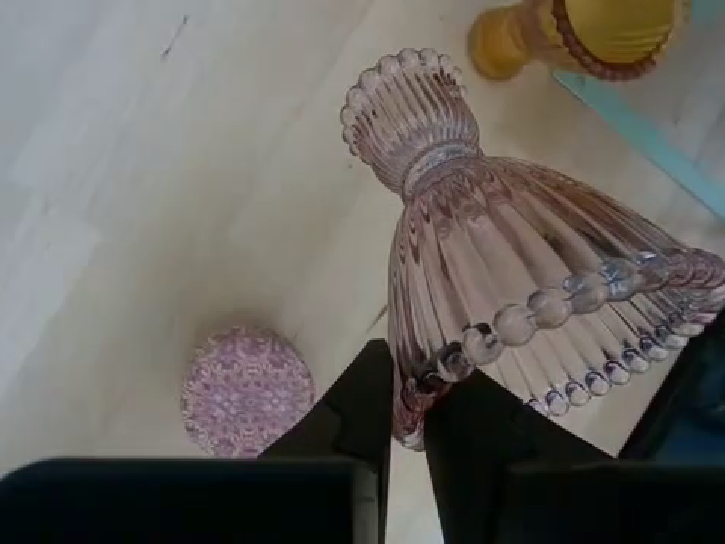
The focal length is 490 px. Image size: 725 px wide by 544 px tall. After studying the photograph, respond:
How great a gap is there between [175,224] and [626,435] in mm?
351

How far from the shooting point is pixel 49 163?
0.703 feet

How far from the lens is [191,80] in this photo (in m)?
0.228

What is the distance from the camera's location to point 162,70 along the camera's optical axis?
22.3cm

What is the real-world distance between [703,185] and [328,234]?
0.906ft

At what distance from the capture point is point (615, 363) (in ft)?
0.356

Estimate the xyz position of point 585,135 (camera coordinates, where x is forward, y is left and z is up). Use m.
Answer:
(0.307, -0.139, 0.086)

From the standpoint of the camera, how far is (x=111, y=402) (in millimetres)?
240

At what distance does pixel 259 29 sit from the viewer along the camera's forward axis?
0.234 metres

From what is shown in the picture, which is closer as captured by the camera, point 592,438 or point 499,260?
point 499,260

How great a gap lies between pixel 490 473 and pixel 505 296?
3.1 cm

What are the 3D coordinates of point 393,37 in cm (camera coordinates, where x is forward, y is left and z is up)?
(25.6, -1.6, 12.3)

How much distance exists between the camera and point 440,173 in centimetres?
11.4

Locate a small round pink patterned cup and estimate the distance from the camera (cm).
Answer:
[248,389], 22.2 cm

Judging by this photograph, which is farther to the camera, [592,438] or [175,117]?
[592,438]

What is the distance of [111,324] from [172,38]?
13.7 centimetres

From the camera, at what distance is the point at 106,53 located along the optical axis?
21.5 centimetres

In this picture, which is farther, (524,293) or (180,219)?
(180,219)
